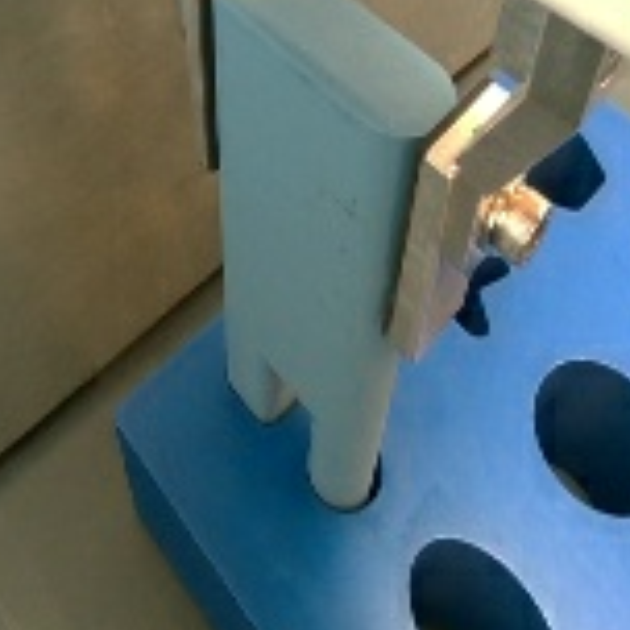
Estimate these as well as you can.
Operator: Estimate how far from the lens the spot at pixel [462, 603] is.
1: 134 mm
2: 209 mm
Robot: 2
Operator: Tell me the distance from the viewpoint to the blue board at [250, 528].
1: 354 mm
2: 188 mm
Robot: 2
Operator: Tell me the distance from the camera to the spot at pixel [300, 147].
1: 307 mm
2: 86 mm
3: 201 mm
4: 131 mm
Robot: 4
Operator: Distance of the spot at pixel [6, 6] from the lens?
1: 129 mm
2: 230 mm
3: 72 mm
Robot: 2
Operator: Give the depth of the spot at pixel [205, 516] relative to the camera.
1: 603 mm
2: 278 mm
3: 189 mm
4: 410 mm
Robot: 3
